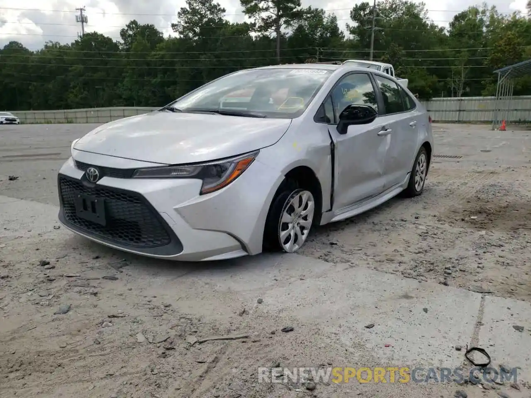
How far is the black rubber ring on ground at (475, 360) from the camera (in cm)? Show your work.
Opposite edges: (465, 356), (490, 356)
True size: about 13.5 cm
Size in the image = 490 - 465 = 25 px
Focal length: about 450 px
Depth = focal length * true size / size in the image = 450 * 13.5 / 25 = 243.0 cm
